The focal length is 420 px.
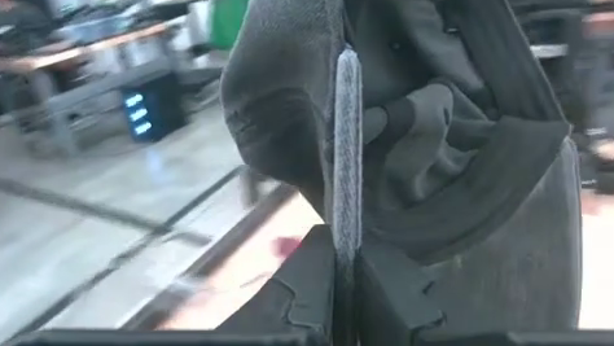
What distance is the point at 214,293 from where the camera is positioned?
51.5 centimetres

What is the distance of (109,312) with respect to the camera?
5.729 feet

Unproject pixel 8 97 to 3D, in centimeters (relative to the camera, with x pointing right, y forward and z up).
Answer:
(-236.6, 327.9, 59.5)

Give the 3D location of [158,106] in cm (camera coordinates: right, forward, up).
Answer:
(-122.5, 345.3, 54.5)

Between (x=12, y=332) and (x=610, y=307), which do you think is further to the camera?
(x=12, y=332)

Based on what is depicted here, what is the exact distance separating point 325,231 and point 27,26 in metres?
3.785

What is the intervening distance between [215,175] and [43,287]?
115.6cm

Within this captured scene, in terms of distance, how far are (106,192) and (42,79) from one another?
1007 mm

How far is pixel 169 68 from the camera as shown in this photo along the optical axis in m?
3.645

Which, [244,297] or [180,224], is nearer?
[244,297]

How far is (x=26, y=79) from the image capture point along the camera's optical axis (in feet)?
10.125

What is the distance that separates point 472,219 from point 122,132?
4.083m

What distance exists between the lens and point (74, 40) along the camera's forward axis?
3.151m

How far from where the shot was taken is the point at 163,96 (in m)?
3.510

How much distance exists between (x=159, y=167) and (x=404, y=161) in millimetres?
3074

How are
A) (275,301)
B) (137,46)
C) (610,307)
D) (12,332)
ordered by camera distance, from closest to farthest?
(275,301)
(610,307)
(12,332)
(137,46)

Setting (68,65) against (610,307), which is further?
(68,65)

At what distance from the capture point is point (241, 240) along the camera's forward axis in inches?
23.65

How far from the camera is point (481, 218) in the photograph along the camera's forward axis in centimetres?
14.4

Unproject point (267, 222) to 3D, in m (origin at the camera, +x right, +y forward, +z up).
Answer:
(-0.060, 0.638, -0.075)

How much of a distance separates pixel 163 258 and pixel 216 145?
1352mm

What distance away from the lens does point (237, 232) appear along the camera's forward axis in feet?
1.991

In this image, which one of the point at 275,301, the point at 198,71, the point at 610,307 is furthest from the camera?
the point at 198,71
